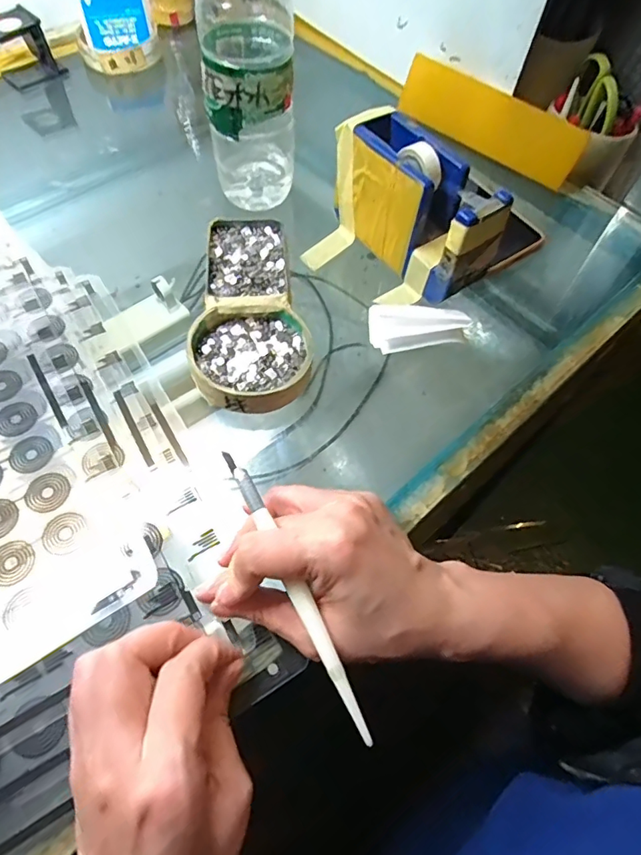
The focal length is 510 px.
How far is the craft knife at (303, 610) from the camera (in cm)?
24.1
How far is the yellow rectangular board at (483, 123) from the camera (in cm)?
47.7
